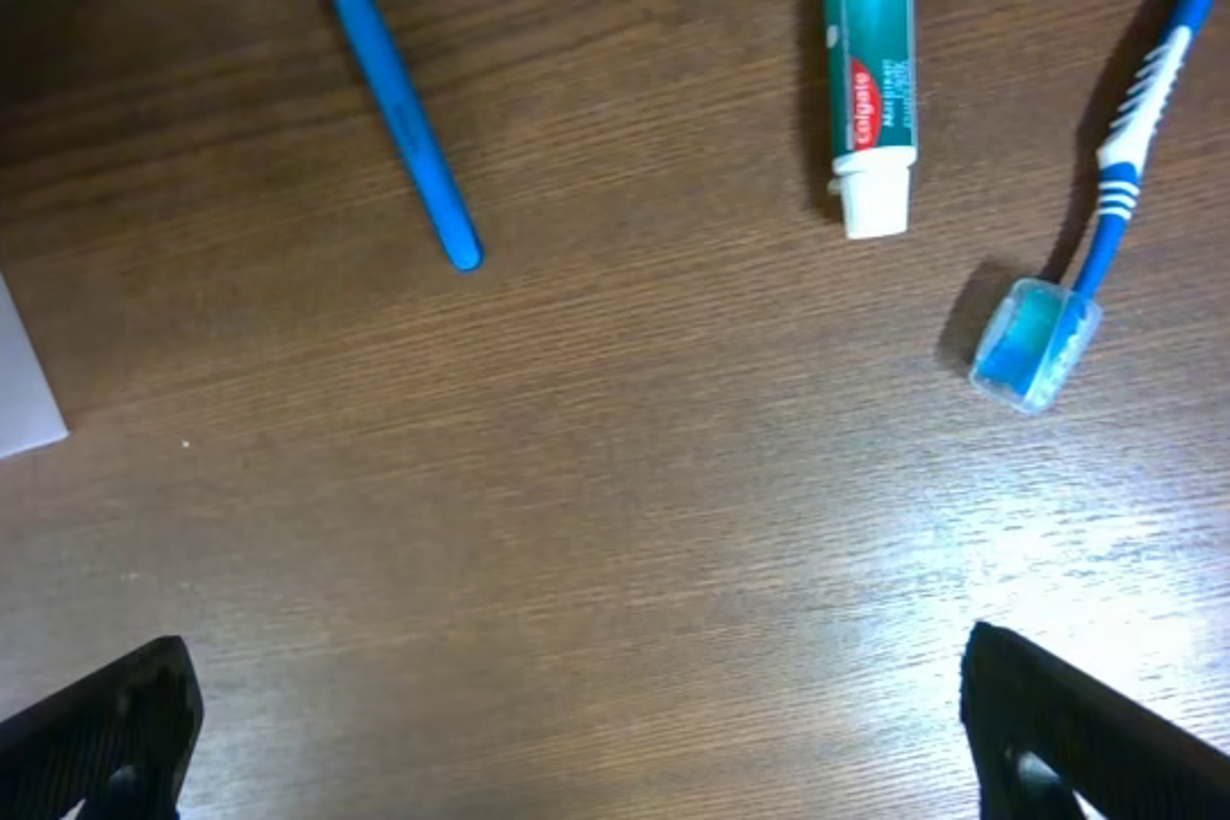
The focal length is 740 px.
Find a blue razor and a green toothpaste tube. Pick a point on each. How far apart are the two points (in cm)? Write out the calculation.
Blue razor: pixel (372, 44), depth ≈ 21.8 cm
Green toothpaste tube: pixel (889, 156), depth ≈ 20.5 cm
Difference across the image ≈ 15.2 cm
Depth difference = 21.8 − 20.5 = 1.3 cm
Straight-line distance = √(difference across the image² + depth difference²) = √(15.2² + 1.3²) = 15.3 cm
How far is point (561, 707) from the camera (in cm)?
26.9
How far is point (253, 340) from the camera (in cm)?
25.6
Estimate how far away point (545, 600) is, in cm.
26.2
